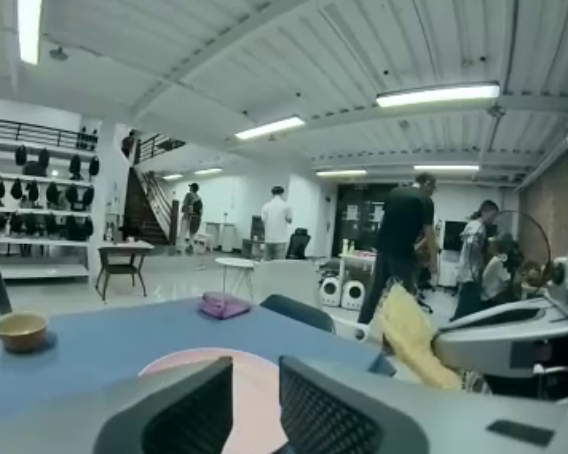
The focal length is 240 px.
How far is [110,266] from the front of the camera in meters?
2.41

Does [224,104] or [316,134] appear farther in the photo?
[316,134]

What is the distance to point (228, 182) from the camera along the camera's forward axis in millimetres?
4900

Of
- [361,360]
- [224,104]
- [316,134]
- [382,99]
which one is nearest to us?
[361,360]

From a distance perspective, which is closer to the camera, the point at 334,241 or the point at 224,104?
the point at 224,104

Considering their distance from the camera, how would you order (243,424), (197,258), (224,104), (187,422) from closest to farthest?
(187,422)
(243,424)
(224,104)
(197,258)

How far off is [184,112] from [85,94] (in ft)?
4.96

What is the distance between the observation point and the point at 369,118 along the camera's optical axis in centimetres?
303.3

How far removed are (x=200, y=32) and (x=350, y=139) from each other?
9.580 feet

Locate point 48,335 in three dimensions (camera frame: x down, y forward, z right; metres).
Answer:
(0.228, 0.336, -0.487)

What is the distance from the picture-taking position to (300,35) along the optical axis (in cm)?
184.5

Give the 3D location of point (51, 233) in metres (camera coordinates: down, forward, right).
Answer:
(0.053, 2.250, -2.935)

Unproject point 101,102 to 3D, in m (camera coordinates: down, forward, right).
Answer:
(-1.886, 2.727, -2.617)

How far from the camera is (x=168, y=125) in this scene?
11.761 feet

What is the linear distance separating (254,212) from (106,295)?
3142 mm

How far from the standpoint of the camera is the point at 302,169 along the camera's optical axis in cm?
490.1

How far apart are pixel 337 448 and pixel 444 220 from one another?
570.7cm

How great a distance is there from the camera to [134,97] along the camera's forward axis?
285.2cm

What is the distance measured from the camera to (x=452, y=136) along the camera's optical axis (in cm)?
337.5

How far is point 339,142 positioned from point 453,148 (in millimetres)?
2075

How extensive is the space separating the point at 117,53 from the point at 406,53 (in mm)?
2870

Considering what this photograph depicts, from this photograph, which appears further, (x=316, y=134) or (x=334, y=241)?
(x=334, y=241)

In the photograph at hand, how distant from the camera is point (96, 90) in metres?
2.47
